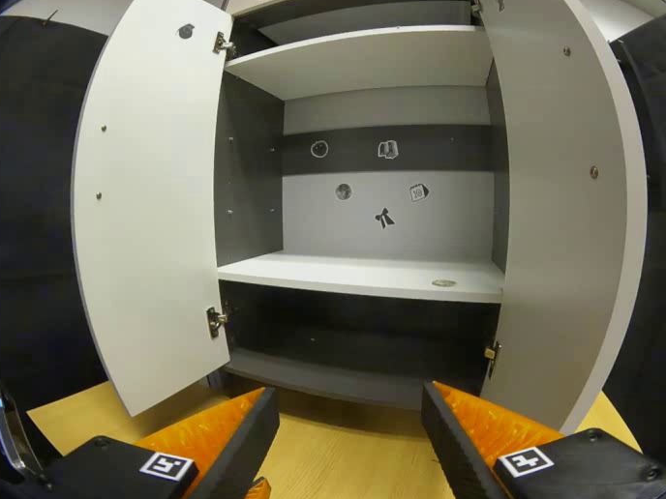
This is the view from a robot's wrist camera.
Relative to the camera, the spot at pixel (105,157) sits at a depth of 29.4 cm.
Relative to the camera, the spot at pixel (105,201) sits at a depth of 30.8 cm.
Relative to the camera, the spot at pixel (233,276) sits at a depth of 52.3 cm.
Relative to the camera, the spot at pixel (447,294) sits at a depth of 41.2 cm.
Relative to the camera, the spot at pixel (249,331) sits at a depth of 67.1 cm.
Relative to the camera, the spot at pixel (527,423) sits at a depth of 8.1 cm.
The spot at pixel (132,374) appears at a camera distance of 35.4 cm.
